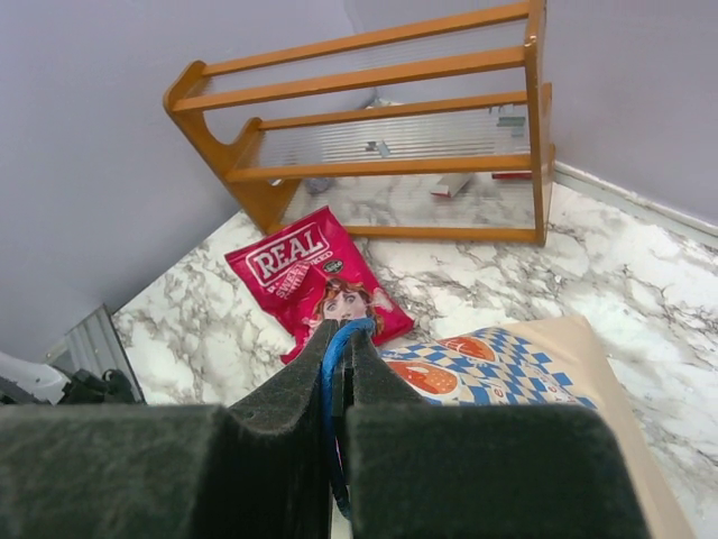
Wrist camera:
(1) How far away does point (57, 55) sit from the point where this was shot? Give it in cm. No need to be exact.
Solution: Around 65 cm.
(2) depth from camera for point (193, 168)
Give it in cm. No need to be exact.
Solution: Around 86 cm.
(3) Is the camera closer to point (681, 295) than to point (7, 261)? True or false?
Solution: True.
(4) Along the viewing direction, how far away is point (408, 199)? Give it in cm. No need to be exact.
Solution: Around 77 cm.
(5) Point (156, 121) — depth? Give it in cm. No need to be exact.
Solution: Around 77 cm.
(6) Could you estimate how far point (227, 289) is from the camera? Give it in cm. No need to be exact.
Solution: Around 80 cm.
